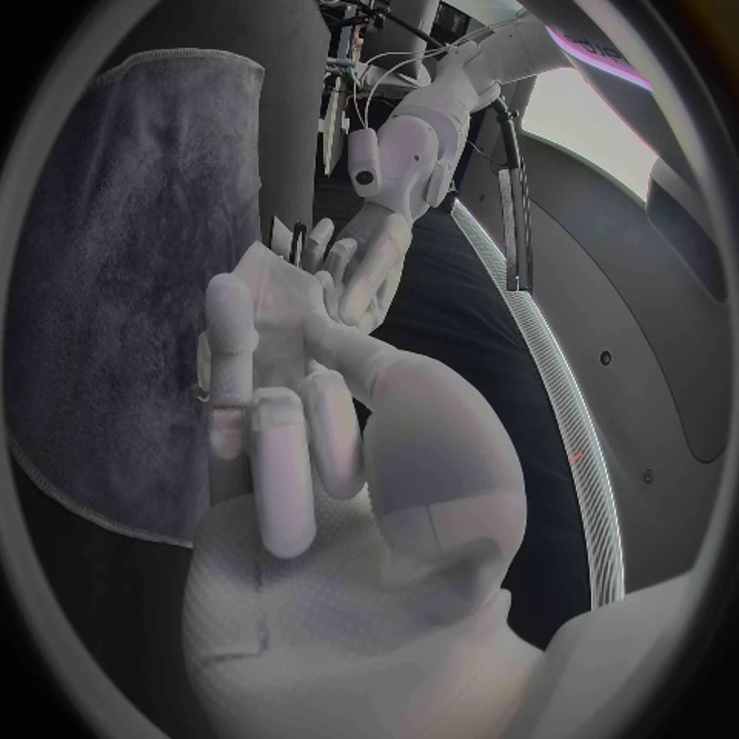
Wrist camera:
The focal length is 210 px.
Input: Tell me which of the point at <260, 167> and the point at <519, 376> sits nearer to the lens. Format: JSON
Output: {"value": "point at <260, 167>"}
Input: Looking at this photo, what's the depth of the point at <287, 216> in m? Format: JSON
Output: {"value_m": 0.38}
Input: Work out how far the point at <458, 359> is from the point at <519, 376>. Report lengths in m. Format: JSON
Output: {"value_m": 0.52}
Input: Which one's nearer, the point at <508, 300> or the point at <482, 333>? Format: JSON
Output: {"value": "point at <482, 333>"}
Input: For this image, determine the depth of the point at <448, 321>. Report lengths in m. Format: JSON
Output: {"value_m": 1.31}
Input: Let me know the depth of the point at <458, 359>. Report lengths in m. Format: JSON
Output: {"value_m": 1.17}
